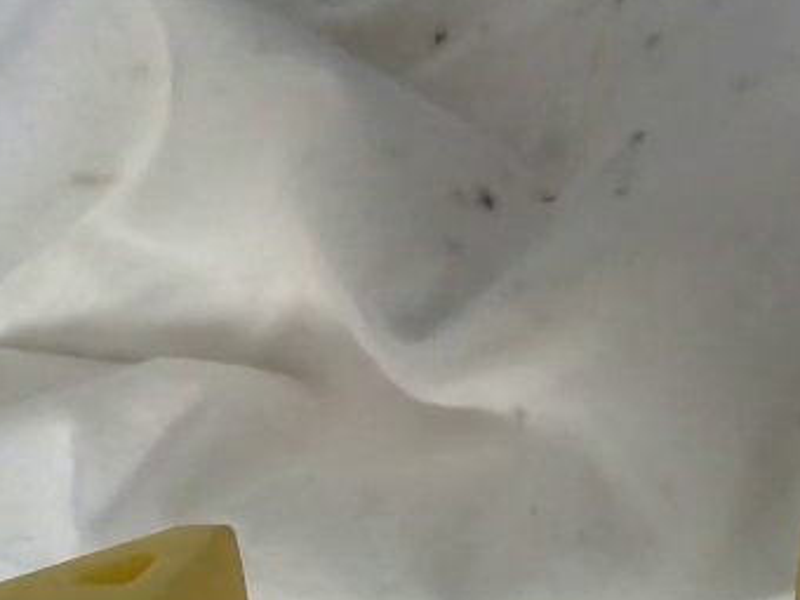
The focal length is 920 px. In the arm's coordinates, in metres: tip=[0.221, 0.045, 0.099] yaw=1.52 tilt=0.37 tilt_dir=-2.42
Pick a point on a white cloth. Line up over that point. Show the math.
White cloth: at (631, 260)
Going straight down, the gripper lands at: (579, 439)
Gap right in the picture ~ 0.007 m
Gap up in the picture ~ 0.024 m
Picture right, in the arm's axes = (cos(yaw), sin(yaw)) = (cos(1.52), sin(1.52)) = (0.051, 0.999)
Picture up, in the arm's axes = (-sin(yaw), cos(yaw)) = (-0.999, 0.051)
Move = gap right * picture right + gap up * picture up = 0.007 * (0.051, 0.999) + 0.024 * (-0.999, 0.051) = (-0.024, 0.008) m
New position = tip + move = (0.221, 0.045) + (-0.024, 0.008) = (0.197, 0.053) m
Length of the move = sqrt((-0.024)**2 + 0.008**2) = 0.025 m
Already lined up (within 0.02 m)? 0.025 >= 0.02, so no
